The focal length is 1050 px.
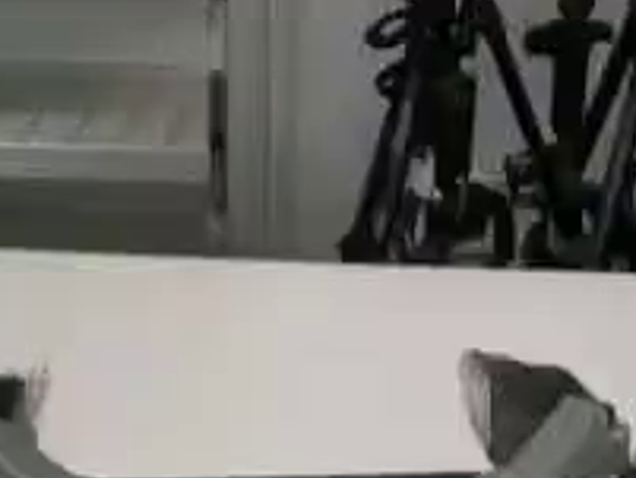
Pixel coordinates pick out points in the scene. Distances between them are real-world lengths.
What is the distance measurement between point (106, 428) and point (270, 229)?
45.28 inches

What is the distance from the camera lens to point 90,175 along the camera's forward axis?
44.75 inches

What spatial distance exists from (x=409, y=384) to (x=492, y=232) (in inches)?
27.61

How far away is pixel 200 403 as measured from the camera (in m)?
0.53

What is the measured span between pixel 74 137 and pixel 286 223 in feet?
1.79

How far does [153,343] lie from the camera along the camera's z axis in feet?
1.94

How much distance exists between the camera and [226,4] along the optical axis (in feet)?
3.24

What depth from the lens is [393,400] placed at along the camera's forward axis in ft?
1.77

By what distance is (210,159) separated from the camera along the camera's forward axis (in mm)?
1126

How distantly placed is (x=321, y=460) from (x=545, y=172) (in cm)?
82.1

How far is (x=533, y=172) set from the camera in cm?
125.1

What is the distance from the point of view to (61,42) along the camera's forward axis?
1470 mm

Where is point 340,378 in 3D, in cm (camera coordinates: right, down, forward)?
(1.0, 7.2, 55.9)

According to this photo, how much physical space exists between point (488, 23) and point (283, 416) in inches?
32.14

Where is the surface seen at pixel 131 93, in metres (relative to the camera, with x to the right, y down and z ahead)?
(-0.246, -0.190, 1.352)

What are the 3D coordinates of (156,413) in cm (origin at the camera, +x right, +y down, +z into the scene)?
(-8.1, 8.6, 52.3)

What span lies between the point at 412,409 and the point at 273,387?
0.07 m

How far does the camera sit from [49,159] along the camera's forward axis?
113.6cm
